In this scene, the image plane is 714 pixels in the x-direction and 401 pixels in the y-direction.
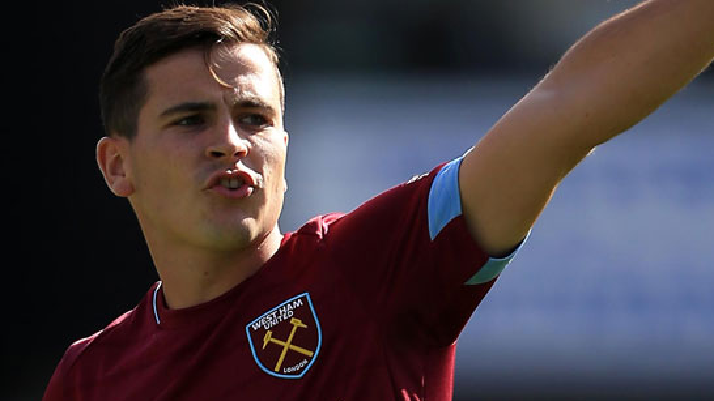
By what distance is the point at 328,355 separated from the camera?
25.6 feet

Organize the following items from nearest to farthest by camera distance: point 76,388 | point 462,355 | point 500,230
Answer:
point 500,230 → point 76,388 → point 462,355

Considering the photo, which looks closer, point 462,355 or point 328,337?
point 328,337

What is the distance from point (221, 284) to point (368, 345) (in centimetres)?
76

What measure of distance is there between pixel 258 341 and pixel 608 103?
1400 mm

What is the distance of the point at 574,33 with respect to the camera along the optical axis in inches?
1123

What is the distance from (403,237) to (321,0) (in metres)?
21.4

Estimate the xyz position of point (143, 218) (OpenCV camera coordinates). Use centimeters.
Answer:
(-50, 4, 880)

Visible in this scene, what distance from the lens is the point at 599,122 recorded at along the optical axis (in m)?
6.93

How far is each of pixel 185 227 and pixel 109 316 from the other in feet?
56.7

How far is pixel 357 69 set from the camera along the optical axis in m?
27.1

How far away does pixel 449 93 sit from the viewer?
26.0m

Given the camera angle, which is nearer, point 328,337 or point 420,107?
point 328,337

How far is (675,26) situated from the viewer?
6800mm

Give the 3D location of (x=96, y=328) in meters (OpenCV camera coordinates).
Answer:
(-1.79, 0.88, 25.51)

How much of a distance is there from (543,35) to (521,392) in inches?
152

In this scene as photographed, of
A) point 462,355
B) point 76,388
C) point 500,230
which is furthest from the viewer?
point 462,355

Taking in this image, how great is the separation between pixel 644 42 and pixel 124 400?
6.62ft

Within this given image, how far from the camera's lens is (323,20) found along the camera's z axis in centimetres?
2853

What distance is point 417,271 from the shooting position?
762cm

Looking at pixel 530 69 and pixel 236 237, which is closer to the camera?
pixel 236 237

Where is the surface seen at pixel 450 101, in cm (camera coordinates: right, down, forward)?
(65, -69, 2590)

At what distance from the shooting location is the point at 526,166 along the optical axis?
280 inches
